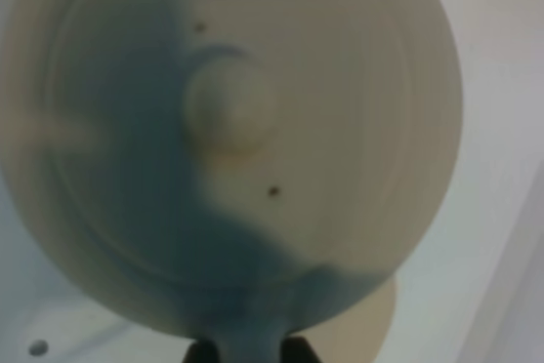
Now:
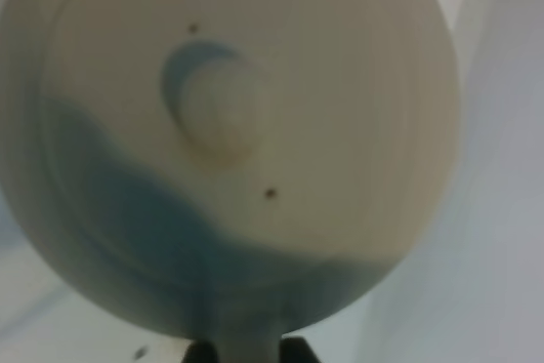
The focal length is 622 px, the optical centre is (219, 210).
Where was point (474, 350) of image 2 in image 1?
out of view
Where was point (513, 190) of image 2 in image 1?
out of view
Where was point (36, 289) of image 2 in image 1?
[96, 325]
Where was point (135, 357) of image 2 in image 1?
out of view
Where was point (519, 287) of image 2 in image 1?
out of view
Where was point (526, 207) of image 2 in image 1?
out of view
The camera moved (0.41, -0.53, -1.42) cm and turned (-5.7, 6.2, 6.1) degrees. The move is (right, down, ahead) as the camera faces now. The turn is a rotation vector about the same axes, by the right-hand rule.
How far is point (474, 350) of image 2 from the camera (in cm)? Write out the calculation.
Same point in image 1: out of view, so can't triangulate
Depth by eye ≈ 50.2 cm
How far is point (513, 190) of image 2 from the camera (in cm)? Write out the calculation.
Same point in image 1: out of view, so can't triangulate
Depth by eye ≈ 44.4 cm
